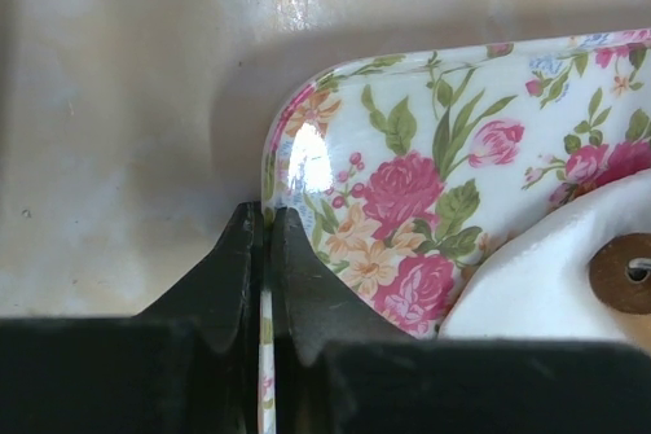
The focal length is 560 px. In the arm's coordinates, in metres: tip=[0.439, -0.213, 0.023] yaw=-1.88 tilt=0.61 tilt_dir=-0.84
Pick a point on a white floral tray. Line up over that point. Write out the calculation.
White floral tray: at (429, 149)
Where the gripper would land: (265, 222)
Error right in the image ≈ 0.049 m
Error up in the image ≈ 0.016 m
Image right, in the arm's axes = (cos(yaw), sin(yaw)) = (cos(-1.88), sin(-1.88)) = (-0.304, -0.953)
Image up, in the arm's axes = (-sin(yaw), cos(yaw)) = (0.953, -0.304)
Move = error right * image right + error up * image up = 0.049 * (-0.304, -0.953) + 0.016 * (0.953, -0.304) = (0.000, -0.052) m
Target = tip + move = (0.439, -0.213) + (0.000, -0.052) = (0.439, -0.265) m
Length of the move = sqrt(0.000^2 + (-0.052)^2) = 0.052 m
Already lined up (within 0.02 m)? 0.052 >= 0.02, so no
